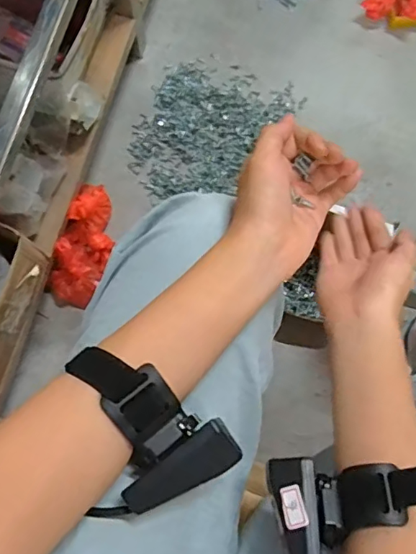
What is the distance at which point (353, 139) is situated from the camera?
874 millimetres

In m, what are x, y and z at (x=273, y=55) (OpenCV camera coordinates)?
(0.116, -0.395, 0.930)

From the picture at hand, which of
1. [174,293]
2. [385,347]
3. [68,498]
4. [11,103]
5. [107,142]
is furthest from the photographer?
[107,142]

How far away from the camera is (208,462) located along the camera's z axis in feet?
1.05

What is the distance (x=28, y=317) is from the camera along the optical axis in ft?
2.44

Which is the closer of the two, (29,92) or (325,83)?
(29,92)

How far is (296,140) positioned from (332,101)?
586 mm

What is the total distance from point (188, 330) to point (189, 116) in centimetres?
66.0

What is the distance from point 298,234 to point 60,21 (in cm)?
40.1

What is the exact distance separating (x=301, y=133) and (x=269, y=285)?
11.4 cm

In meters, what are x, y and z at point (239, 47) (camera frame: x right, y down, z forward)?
(0.056, -0.411, 0.934)

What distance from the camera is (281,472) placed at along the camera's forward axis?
0.36 meters

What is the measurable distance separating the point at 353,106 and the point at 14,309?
63.8 centimetres

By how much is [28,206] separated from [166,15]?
0.48m

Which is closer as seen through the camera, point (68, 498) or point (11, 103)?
point (68, 498)

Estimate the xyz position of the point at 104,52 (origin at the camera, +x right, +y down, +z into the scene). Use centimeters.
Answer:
(-16.2, -35.0, 81.3)

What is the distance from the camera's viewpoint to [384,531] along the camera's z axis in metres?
0.32

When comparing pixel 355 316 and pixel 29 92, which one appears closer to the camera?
pixel 355 316

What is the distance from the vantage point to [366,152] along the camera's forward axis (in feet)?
2.86

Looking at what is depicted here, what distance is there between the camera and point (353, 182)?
0.39 m

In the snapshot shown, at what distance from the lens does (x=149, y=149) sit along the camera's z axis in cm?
89.6

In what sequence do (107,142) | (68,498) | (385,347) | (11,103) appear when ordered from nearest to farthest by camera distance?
(68,498) → (385,347) → (11,103) → (107,142)

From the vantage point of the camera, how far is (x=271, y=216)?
0.34 m
